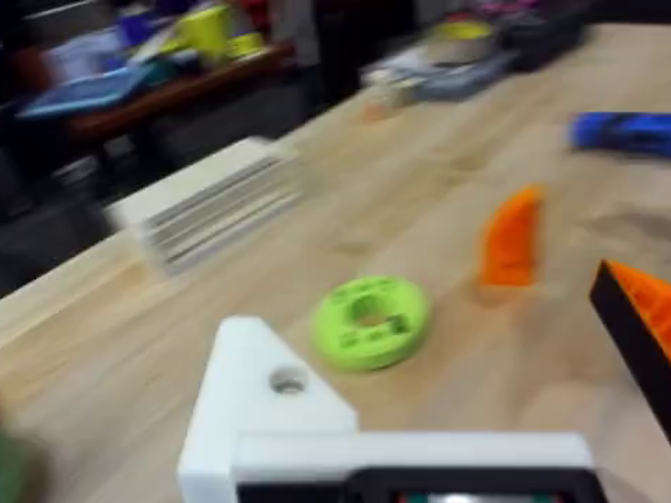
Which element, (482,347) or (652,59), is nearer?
(482,347)

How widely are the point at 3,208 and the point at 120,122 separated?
78.56 inches

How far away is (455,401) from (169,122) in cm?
357.7

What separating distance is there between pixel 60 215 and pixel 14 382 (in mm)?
2629

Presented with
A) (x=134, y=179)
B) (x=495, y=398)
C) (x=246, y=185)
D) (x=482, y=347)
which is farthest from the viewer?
(x=134, y=179)

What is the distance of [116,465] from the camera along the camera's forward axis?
360 millimetres

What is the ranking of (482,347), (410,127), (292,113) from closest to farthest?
(482,347), (410,127), (292,113)

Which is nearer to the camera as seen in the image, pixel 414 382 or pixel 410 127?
pixel 414 382

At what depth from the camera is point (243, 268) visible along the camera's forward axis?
20.36 inches

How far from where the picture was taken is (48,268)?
2364mm

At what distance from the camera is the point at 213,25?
1568 millimetres

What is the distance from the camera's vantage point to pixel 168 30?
1648mm

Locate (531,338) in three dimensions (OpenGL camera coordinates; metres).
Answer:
(0.144, -0.064, -0.367)

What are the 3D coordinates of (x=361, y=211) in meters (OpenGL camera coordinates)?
(0.029, 0.043, -0.554)

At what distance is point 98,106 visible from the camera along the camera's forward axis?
1.41 m

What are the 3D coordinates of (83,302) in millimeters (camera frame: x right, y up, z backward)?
(-257, -52, -530)

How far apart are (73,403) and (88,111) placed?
3.981ft

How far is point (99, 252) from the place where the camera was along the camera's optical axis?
23.80 inches

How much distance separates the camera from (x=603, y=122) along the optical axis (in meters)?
0.53

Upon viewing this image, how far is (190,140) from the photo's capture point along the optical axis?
3271 mm

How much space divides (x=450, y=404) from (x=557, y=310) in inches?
4.62

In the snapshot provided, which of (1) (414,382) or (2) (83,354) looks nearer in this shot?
(1) (414,382)

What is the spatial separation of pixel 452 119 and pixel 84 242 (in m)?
2.26
